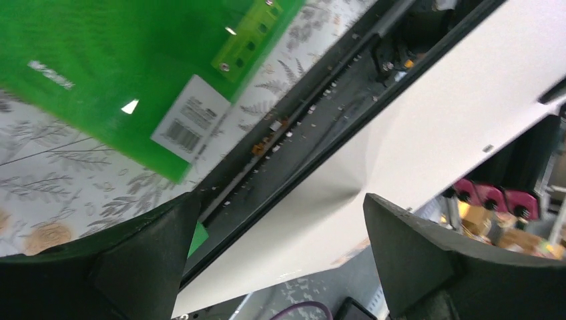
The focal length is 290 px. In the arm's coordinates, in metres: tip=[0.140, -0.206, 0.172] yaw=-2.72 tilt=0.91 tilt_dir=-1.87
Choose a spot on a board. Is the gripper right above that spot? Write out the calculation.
Board: at (434, 133)
Going straight down, the gripper lands at: (280, 199)
Offset right in the image ≈ 0.046 m
Offset up in the image ≈ 0.036 m
Image right, in the arm's axes = (cos(yaw), sin(yaw)) = (cos(-2.72), sin(-2.72)) = (-0.912, -0.409)
Image up, in the arm's axes = (-sin(yaw), cos(yaw)) = (0.409, -0.912)
Move = offset right × image right + offset up × image up = 0.046 × (-0.912, -0.409) + 0.036 × (0.409, -0.912) = (-0.027, -0.052) m
Target = tip + move = (0.140, -0.206) + (-0.027, -0.052) = (0.113, -0.258) m
Distance to move = √((-0.027)² + (-0.052)²) = 0.059 m
Lined up (within 0.02 m)? 0.059 ≥ 0.02, so no
